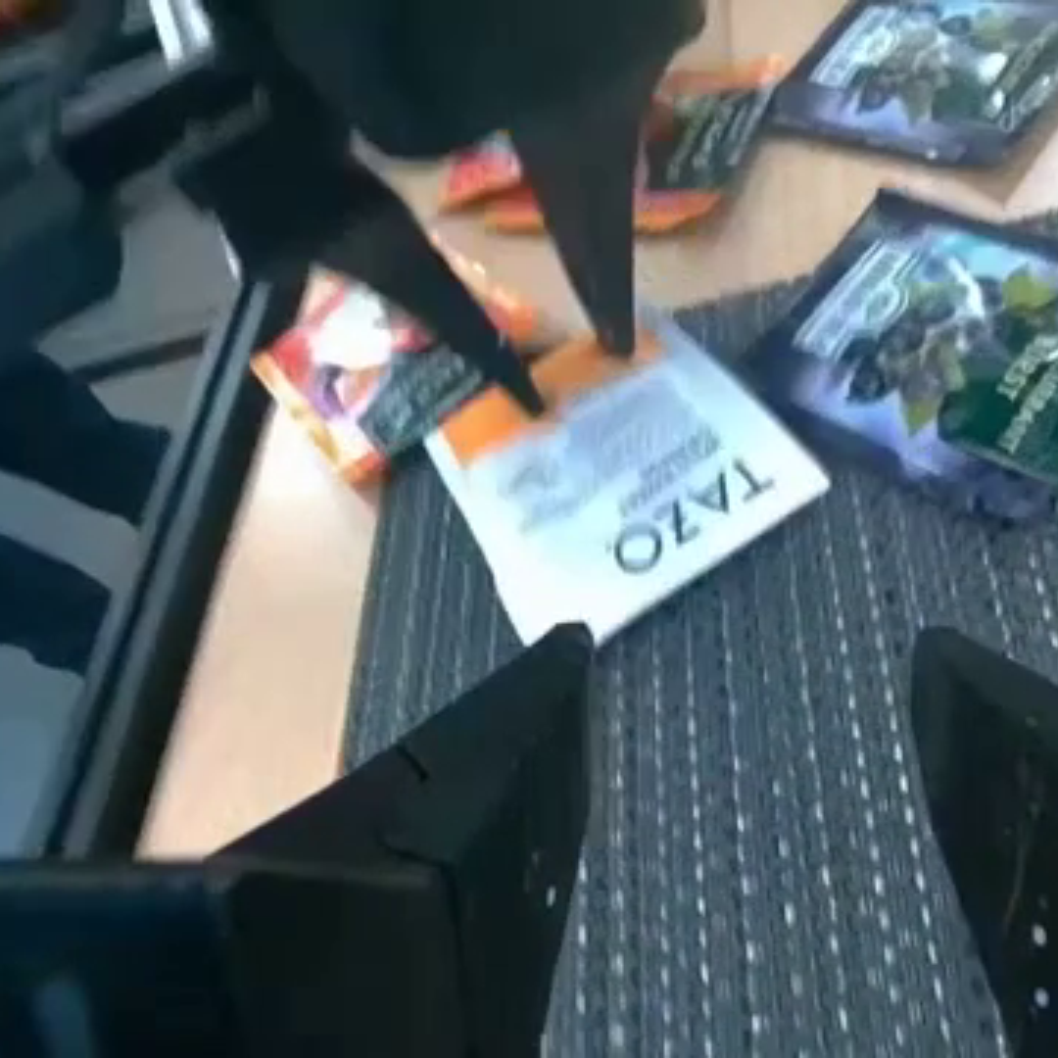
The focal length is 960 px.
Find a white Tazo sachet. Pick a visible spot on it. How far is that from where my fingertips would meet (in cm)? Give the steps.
Where the fingertips would meet: pixel (764, 691), depth ≈ 10.9 cm
White Tazo sachet: pixel (630, 498), depth ≈ 21.0 cm
Forward = object depth − fingertip depth = 21.0 − 10.9 = 10.1 cm
Right of the fingertips ≈ -1.9 cm
Down from the fingertips ≈ -2.5 cm
Total distance = √(forward² + right² + down²) = √(10.1² + (-1.9)² + (-2.5)²) = 10.6 cm
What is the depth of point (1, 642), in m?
1.238
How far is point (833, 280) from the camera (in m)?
0.223
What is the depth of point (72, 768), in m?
0.221
